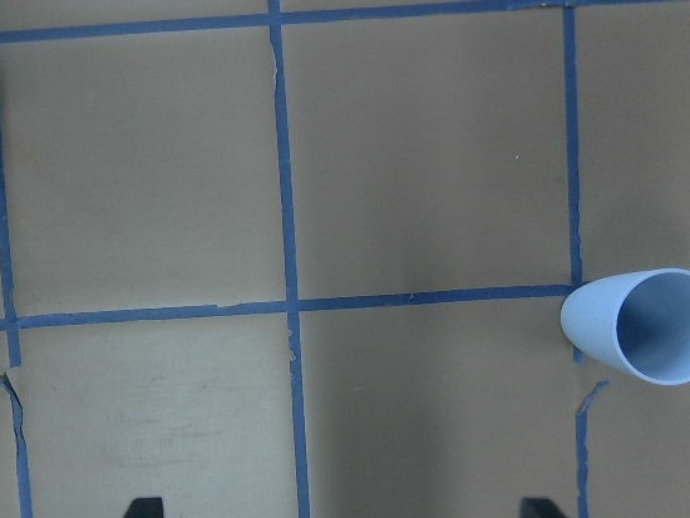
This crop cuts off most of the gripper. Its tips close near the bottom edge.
<question>What is the remaining forward travel for the fingers to reach the cup seen at 627,320?</question>
<answer>Around 12.9 inches.</answer>
<question>To aim at the cup seen at 627,320, where should the TCP go, across and up or down?</question>
<answer>10.4 inches to the right, then 0.2 inches up.</answer>
